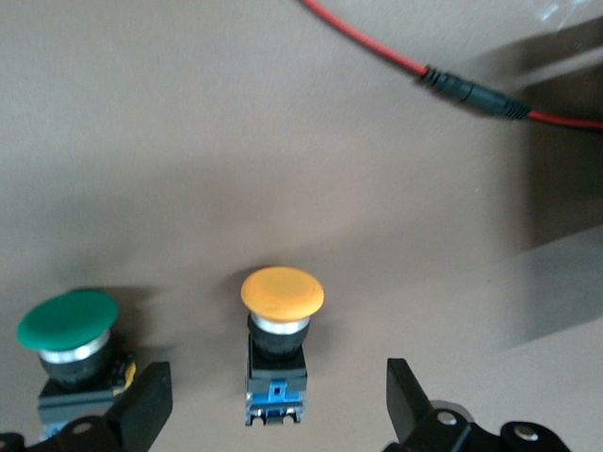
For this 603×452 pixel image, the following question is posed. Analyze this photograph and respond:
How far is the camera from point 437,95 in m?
0.179

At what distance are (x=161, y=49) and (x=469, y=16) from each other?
14.0cm

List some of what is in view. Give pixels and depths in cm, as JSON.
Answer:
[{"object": "orange-yellow button", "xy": [281, 325], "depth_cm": 16.6}, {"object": "green button", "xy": [69, 341], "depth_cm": 15.7}]

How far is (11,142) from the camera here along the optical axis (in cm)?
15.4

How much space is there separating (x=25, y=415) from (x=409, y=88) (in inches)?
10.55

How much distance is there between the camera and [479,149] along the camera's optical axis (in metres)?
0.192

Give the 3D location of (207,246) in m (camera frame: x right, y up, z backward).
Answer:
(-0.049, -0.008, -0.185)

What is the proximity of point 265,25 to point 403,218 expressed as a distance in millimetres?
116

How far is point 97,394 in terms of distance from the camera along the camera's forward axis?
0.561 feet

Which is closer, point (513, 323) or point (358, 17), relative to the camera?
point (358, 17)

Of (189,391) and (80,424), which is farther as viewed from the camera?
(189,391)

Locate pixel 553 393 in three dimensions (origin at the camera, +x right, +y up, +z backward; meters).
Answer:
(0.185, -0.121, -0.269)

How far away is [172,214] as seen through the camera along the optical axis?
17.6 cm

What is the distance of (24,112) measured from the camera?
15.1cm

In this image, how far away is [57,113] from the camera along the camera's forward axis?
6.03 inches

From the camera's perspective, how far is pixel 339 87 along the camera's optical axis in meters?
0.169

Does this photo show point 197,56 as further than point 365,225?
No

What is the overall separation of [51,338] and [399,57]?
0.199 metres
